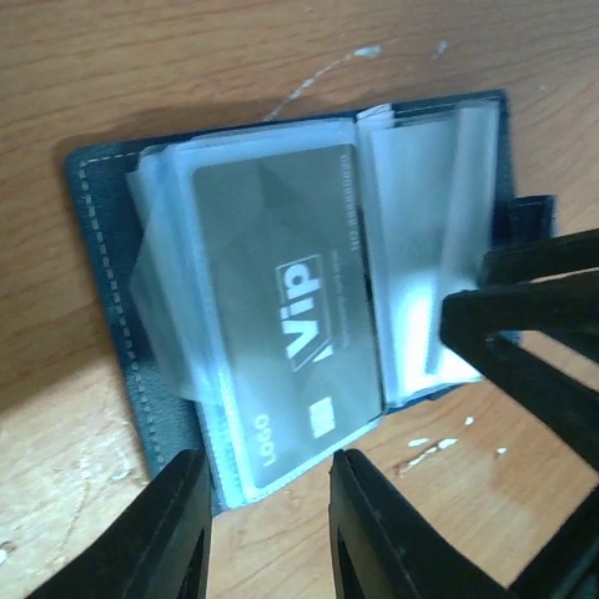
(1) To narrow the gap between the dark grey VIP card seen at [278, 215] and the dark blue wallet by nudging only the dark blue wallet, which side of the dark blue wallet do you touch, right or left, in the camera's view?
Solution: left
(2) If a flashlight at the dark blue wallet were aimed straight at the dark grey VIP card seen at [278, 215], which way across the photo would its beam point, right or left?
Solution: right
